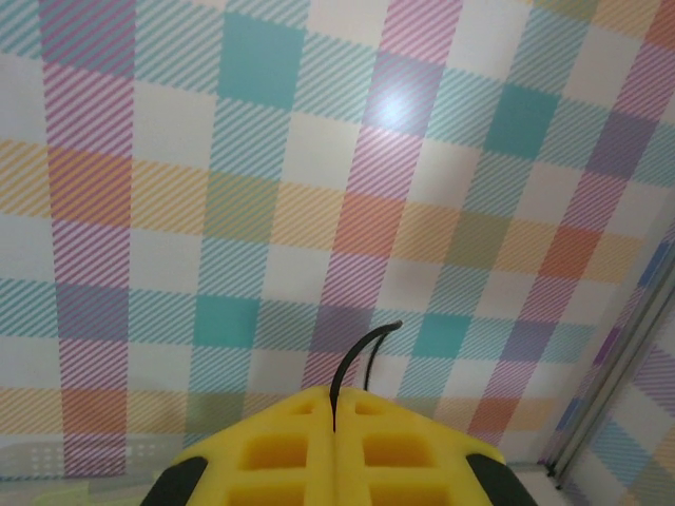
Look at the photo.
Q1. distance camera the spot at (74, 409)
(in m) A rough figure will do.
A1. That's 0.61 m.

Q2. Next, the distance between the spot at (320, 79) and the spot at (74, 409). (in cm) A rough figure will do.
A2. It's about 58 cm.

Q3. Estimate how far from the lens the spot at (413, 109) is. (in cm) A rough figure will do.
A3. 52 cm, roughly.

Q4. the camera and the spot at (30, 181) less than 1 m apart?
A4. yes

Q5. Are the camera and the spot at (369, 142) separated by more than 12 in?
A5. yes

